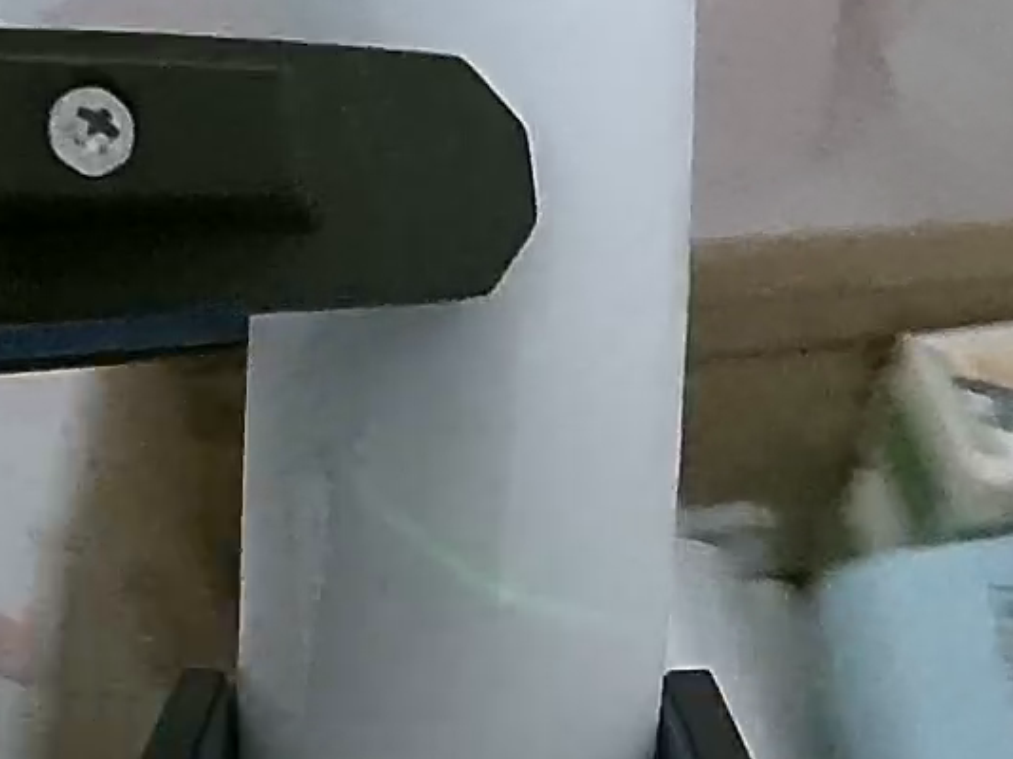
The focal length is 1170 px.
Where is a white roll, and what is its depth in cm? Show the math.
Position in the image: (465, 477)
Endpoints: (252, 336), (681, 356)
Size in the image = √((681 - 252)² + (356 - 336)²) = 429 px
Real size ≈ 4.1 cm
Depth = focal length × real size / size in the image = 1170 × 4.1 / 429 = 11.2 cm
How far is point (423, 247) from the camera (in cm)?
8.9
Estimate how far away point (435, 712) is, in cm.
10.2
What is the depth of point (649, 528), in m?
0.11
